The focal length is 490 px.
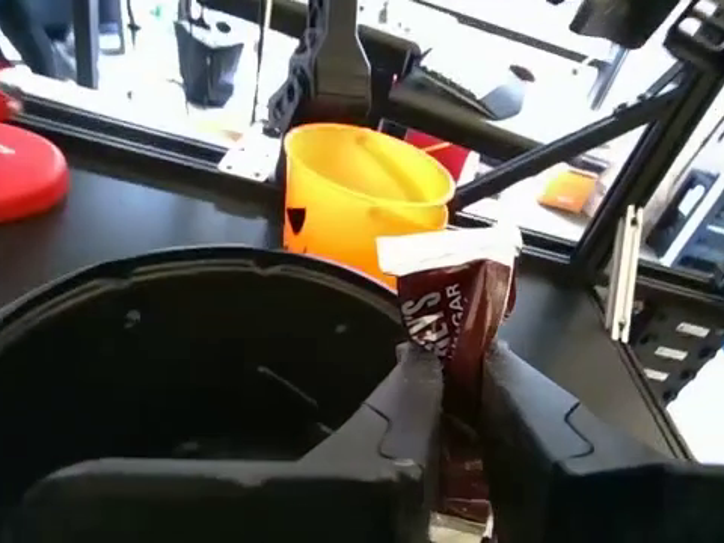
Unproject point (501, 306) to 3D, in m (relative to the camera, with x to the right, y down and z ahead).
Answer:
(0.028, 0.007, 0.098)

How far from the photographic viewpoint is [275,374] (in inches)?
10.12

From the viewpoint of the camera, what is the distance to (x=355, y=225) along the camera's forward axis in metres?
0.363

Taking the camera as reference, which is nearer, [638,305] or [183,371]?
[183,371]

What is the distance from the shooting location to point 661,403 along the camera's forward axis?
16.60 inches

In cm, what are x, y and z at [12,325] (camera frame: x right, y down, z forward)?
(-11.2, 1.7, 16.3)

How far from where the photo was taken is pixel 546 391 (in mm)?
74

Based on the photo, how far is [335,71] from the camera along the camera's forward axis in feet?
1.526

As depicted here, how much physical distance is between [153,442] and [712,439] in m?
2.043

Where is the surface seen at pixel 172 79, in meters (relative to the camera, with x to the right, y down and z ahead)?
(-1.138, -1.161, 3.025)

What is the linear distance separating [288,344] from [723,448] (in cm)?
201.9

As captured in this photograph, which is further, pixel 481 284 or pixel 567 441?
pixel 481 284

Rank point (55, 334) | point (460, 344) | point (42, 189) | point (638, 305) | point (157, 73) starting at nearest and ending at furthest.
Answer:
point (460, 344)
point (55, 334)
point (42, 189)
point (638, 305)
point (157, 73)

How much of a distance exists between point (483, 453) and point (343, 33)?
1.495 feet

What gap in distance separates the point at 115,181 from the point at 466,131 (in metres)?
0.568

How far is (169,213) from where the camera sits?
0.475 m

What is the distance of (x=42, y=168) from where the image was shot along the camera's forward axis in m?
0.437

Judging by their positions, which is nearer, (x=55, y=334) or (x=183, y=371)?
(x=55, y=334)

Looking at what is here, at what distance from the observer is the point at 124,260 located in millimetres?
198

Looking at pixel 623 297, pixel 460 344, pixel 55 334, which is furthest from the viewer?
pixel 623 297

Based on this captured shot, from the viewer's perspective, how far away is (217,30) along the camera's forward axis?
2.801 meters

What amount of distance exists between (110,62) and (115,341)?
2.759 meters

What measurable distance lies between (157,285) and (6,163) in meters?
0.318
